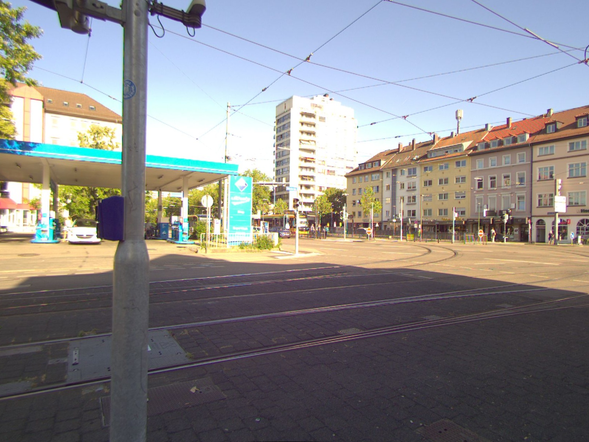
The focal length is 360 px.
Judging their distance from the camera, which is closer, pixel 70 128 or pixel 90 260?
pixel 90 260

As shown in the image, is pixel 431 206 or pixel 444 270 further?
pixel 431 206

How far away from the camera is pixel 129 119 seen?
1.59 meters

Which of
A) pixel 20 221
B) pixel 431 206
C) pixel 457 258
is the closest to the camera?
pixel 457 258

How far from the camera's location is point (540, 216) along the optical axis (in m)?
54.0

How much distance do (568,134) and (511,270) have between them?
51739 millimetres

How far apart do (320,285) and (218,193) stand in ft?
88.8

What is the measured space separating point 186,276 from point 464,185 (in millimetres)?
64770

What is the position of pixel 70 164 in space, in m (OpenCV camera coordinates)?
(-14.06, -3.39, 22.59)

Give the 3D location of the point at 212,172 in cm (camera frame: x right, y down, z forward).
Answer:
(-567, -322, 2508)

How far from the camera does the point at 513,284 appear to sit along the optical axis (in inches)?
346

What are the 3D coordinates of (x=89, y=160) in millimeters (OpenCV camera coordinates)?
(-11959, -3372, 20985)

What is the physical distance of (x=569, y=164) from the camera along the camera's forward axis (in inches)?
2013

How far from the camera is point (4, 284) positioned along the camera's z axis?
7.92 meters

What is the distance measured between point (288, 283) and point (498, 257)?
1224cm

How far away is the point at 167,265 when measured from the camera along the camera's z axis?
12272mm

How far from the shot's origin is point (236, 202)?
19.8 metres

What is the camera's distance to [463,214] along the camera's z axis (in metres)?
64.7

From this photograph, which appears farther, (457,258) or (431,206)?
(431,206)

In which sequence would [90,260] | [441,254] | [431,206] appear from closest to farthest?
[90,260] → [441,254] → [431,206]

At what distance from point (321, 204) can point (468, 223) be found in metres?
27.9

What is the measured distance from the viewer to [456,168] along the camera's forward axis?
6602cm

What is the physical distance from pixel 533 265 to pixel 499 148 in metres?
53.9
